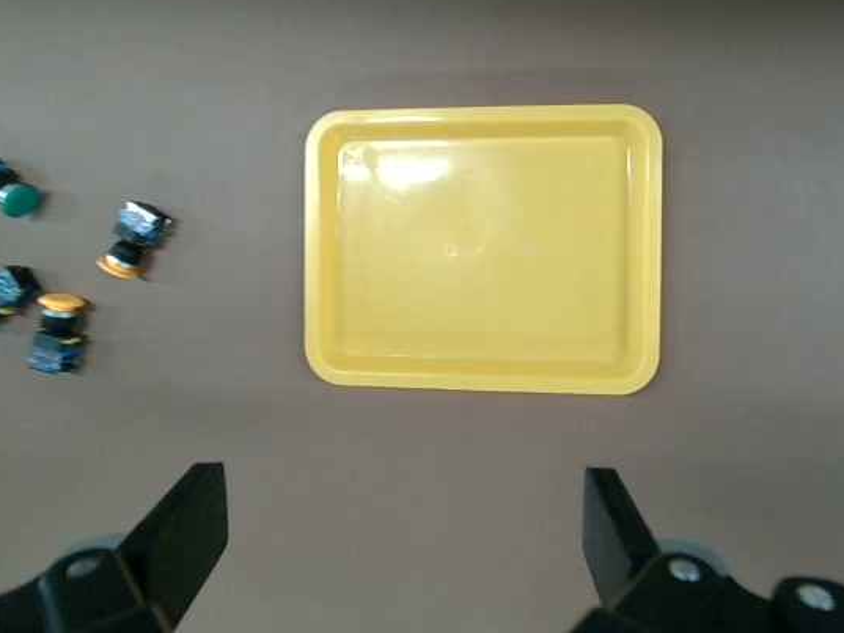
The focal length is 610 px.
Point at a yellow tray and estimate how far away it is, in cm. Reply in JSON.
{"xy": [484, 239], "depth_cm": 59.4}
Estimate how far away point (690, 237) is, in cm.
56.8
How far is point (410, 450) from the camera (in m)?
0.606
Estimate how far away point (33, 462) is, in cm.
66.4
